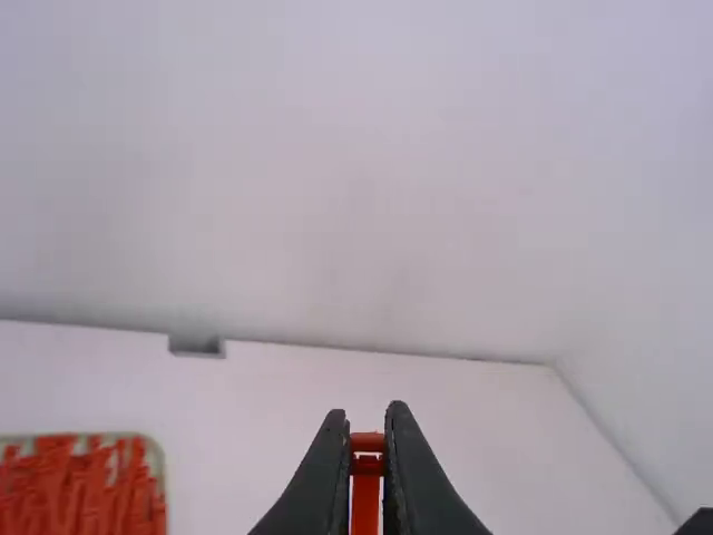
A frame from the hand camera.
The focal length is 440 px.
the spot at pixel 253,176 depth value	44 centimetres.
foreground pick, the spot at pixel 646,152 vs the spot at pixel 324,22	The spot at pixel 324,22.
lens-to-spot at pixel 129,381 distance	43 centimetres.
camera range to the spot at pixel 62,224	40 centimetres.
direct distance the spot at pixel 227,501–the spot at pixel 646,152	73 centimetres.
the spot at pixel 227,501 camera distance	40 centimetres.
